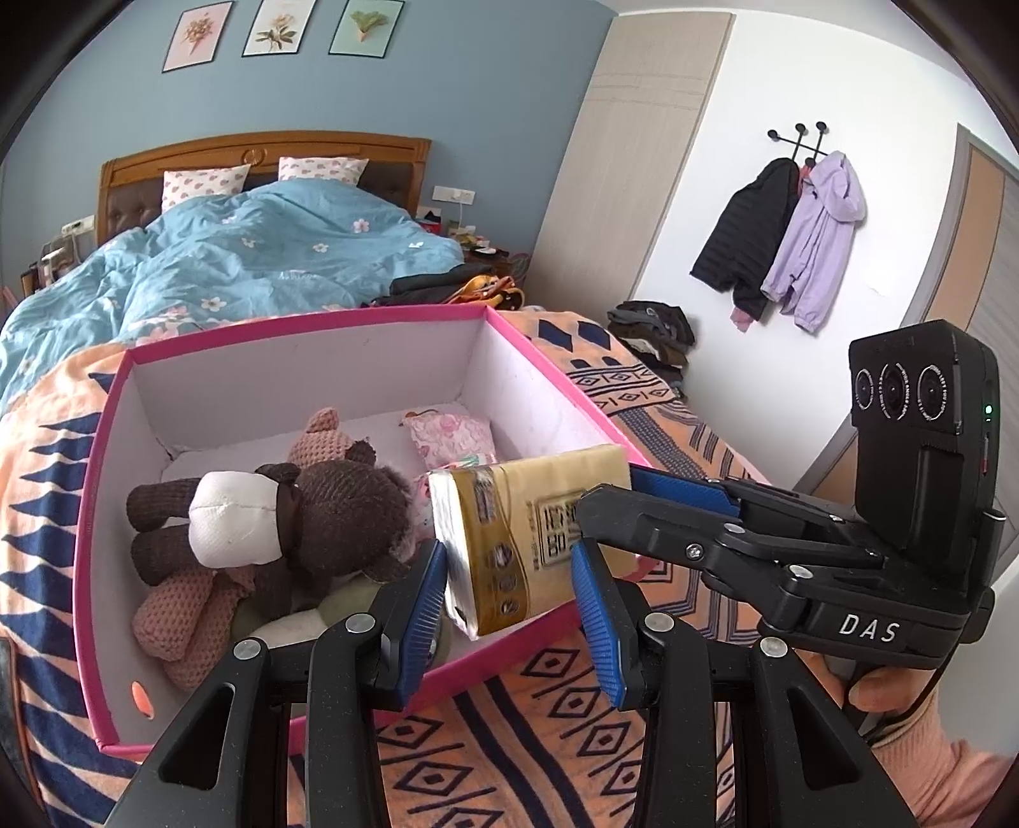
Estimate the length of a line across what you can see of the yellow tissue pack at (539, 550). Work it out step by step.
Actual size ≈ 4.9 cm
Opposite edges: (524, 459), (549, 609)
Apparent size = sqrt((549 - 524)^2 + (609 - 459)^2) = 152 px
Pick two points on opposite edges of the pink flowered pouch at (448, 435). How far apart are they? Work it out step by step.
Actual size ≈ 6.3 cm
Opposite edges: (412, 440), (491, 431)
Apparent size = sqrt((491 - 412)^2 + (440 - 431)^2) = 80 px
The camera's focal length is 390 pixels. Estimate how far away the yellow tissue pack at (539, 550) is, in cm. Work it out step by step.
Depth = focal length * actual size / apparent size = 390 * 4.9 / 152 = 12.6 cm
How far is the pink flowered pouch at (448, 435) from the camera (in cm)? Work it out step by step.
Depth = focal length * actual size / apparent size = 390 * 6.3 / 80 = 30.7 cm
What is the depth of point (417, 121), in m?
1.433
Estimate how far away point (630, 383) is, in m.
0.523
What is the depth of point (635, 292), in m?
1.750
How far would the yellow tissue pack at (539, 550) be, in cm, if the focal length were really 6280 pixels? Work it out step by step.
Depth = focal length * actual size / apparent size = 6280 * 4.9 / 152 = 202.4 cm
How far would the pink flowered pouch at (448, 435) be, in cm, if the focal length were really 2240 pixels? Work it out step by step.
Depth = focal length * actual size / apparent size = 2240 * 6.3 / 80 = 176.4 cm
